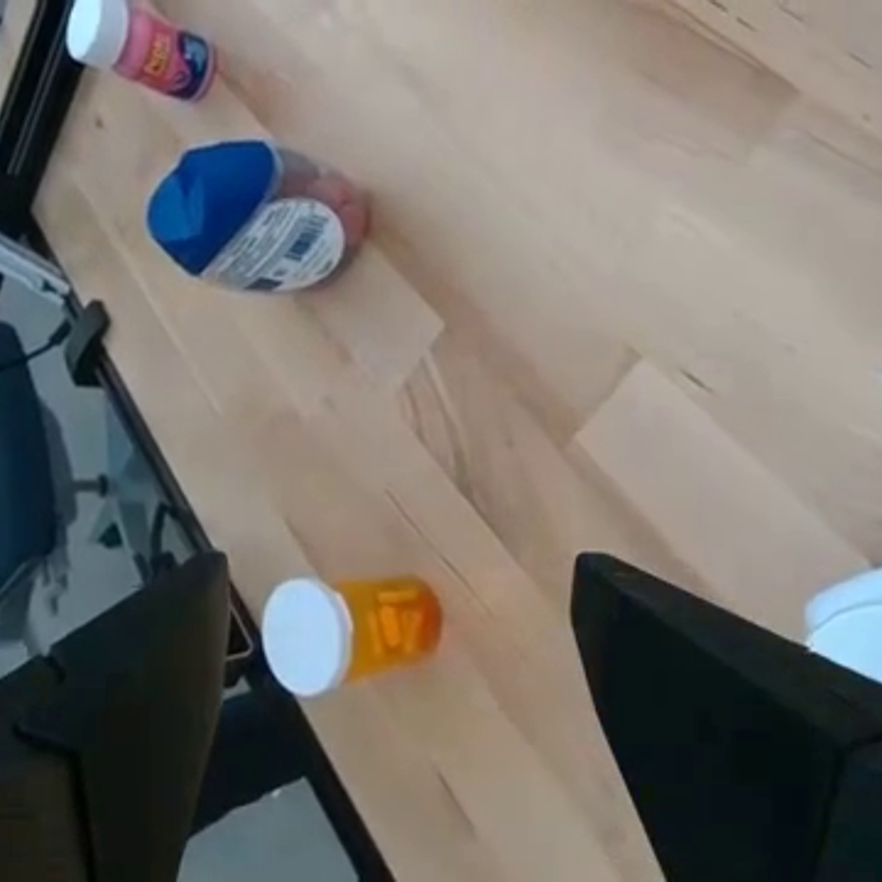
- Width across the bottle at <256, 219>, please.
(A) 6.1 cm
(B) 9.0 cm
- B
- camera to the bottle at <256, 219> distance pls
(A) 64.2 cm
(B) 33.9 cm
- B
